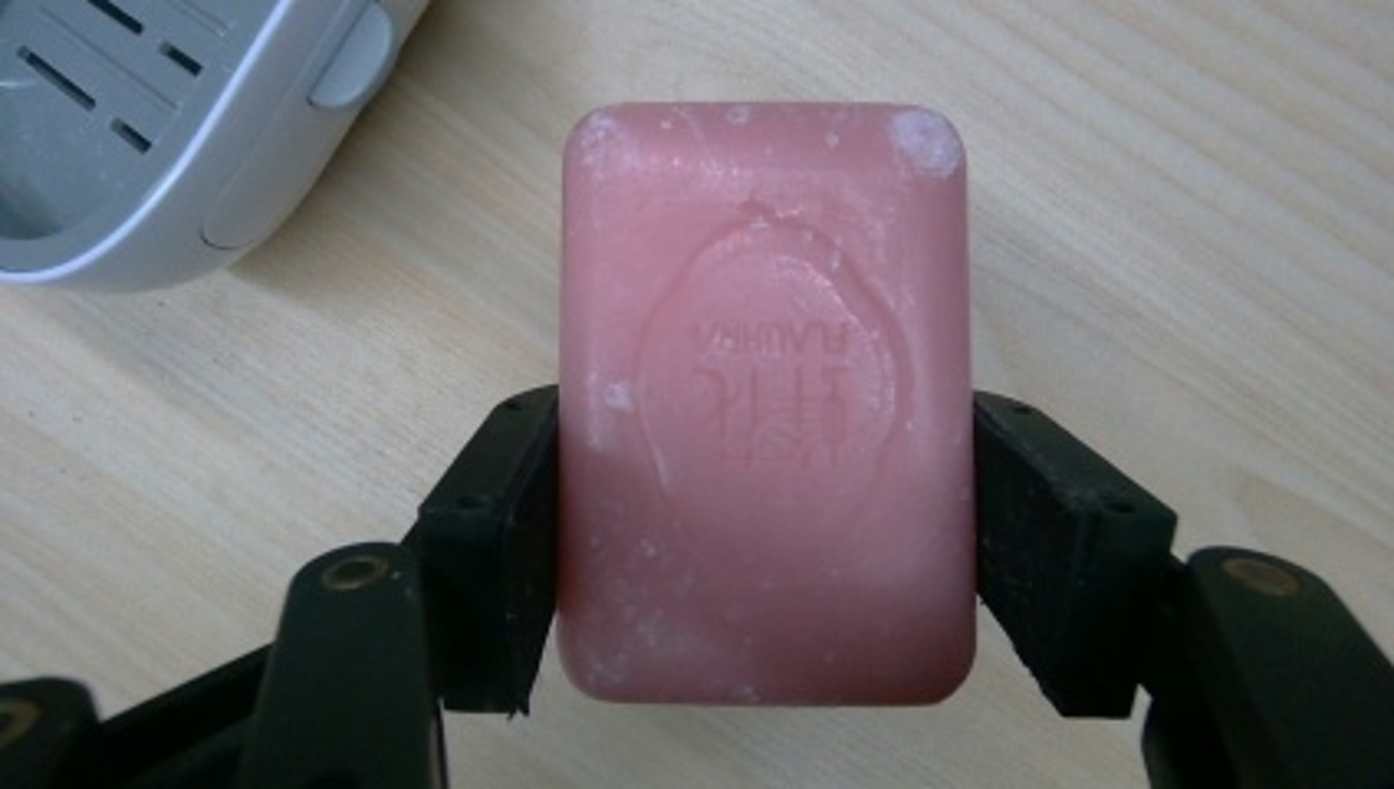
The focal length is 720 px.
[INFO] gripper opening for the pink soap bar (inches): 2
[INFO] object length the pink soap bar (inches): 3
